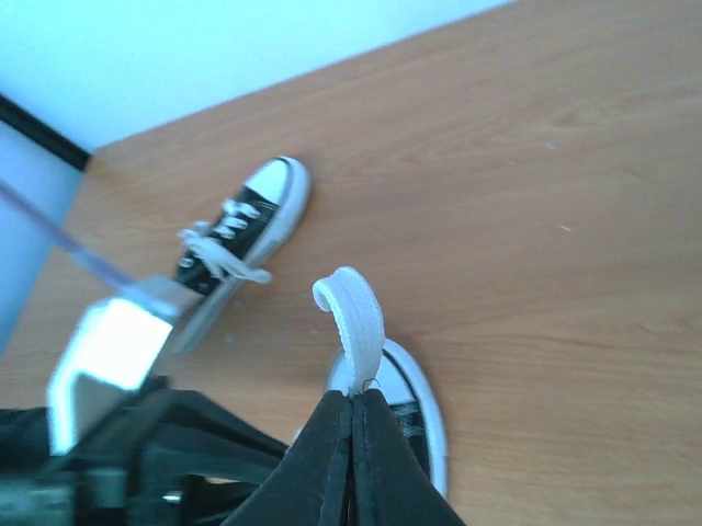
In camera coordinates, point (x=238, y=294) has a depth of 18.3 inches.
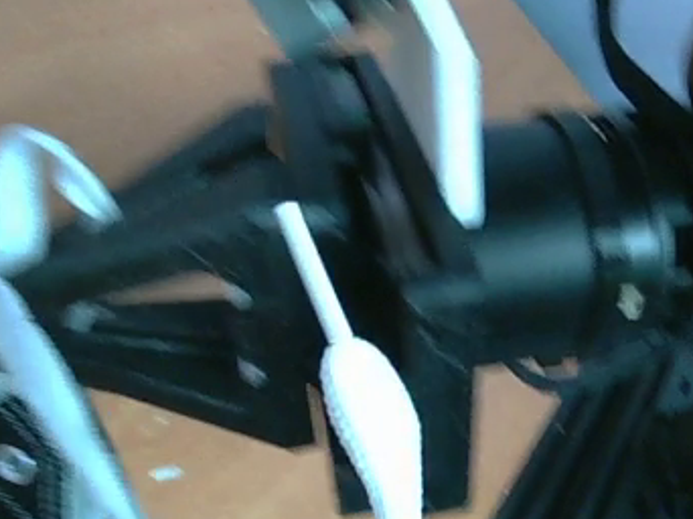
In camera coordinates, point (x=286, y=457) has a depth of 12.1 inches.
